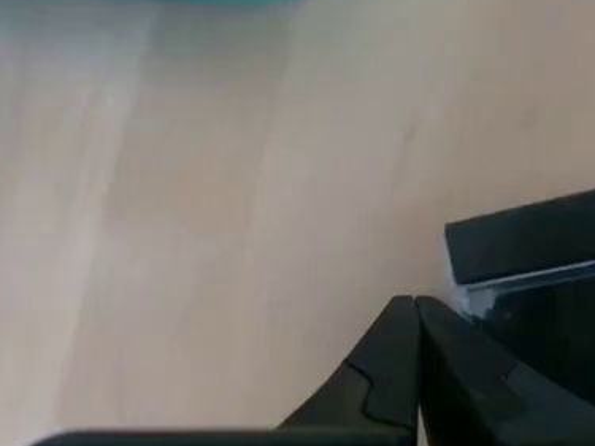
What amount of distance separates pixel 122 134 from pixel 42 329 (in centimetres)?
5.7

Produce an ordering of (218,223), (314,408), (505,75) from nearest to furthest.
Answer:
1. (314,408)
2. (505,75)
3. (218,223)

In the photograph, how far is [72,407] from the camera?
0.452ft

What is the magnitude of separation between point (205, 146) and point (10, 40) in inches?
3.22

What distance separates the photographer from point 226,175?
0.413ft

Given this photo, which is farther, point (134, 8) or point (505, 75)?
point (134, 8)

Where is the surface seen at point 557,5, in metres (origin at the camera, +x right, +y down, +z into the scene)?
(0.051, -0.043, 0.095)

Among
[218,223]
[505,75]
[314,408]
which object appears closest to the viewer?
[314,408]

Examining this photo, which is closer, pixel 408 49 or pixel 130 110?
pixel 408 49

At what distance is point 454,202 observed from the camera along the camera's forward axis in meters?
0.10

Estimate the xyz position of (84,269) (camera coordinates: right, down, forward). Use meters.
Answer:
(-0.055, 0.012, 0.142)

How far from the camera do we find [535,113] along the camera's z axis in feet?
0.31

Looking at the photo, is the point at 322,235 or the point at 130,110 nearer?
the point at 322,235

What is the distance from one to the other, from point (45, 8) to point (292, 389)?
0.13 m

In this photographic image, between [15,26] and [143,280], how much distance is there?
0.09 meters

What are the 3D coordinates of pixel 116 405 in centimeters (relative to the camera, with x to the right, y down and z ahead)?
(-4.4, 4.5, 13.2)

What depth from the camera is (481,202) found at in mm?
98

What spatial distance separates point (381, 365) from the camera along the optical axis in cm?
7.0

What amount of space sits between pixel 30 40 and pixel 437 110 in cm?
12.5

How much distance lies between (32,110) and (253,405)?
0.352 ft

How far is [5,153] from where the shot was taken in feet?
0.53

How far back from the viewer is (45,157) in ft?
0.51

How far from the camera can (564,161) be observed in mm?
92
